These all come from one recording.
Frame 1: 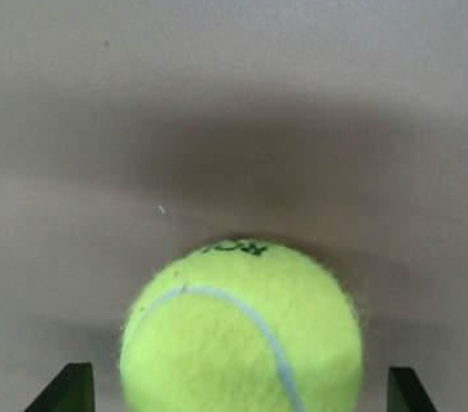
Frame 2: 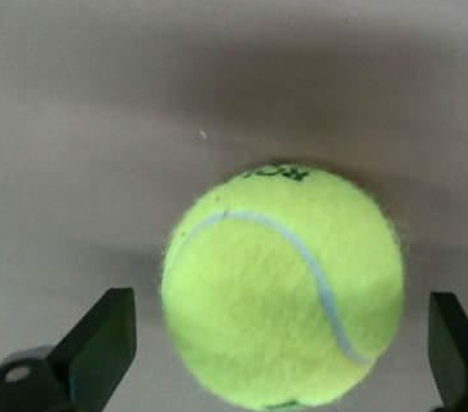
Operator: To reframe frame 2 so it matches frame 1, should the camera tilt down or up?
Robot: Up.
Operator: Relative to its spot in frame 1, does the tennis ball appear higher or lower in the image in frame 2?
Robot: Higher.
